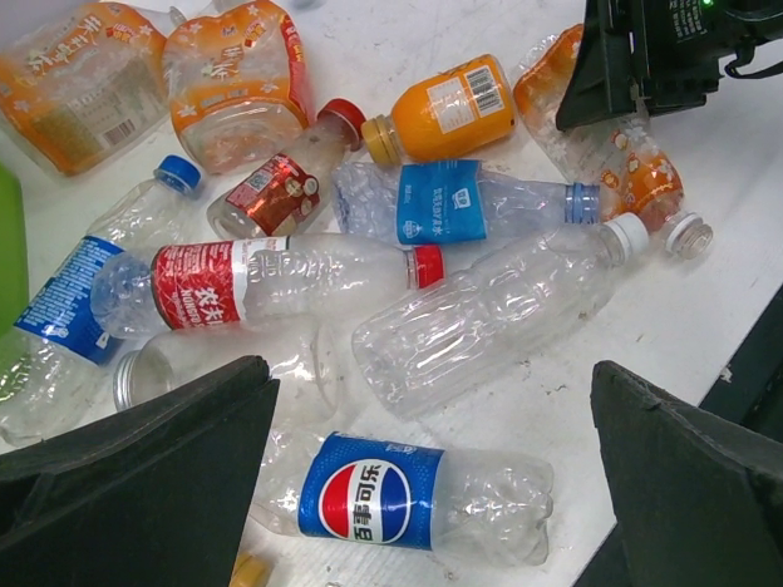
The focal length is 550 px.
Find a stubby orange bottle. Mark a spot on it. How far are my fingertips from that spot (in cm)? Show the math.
Where the fingertips would meet: at (428, 369), depth ≈ 14.9 cm
Stubby orange bottle: at (452, 113), depth ≈ 40.6 cm
Ahead = object depth − fingertip depth = 40.6 − 14.9 = 25.7 cm
Right of the fingertips ≈ 0.9 cm
Down from the fingertips ≈ -16.2 cm
Distance = √(ahead² + right² + down²) = √(25.7² + 0.9² + (-16.2)²) = 30.4 cm
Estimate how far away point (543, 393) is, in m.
0.372
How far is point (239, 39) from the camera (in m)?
0.458
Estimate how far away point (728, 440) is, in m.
0.088
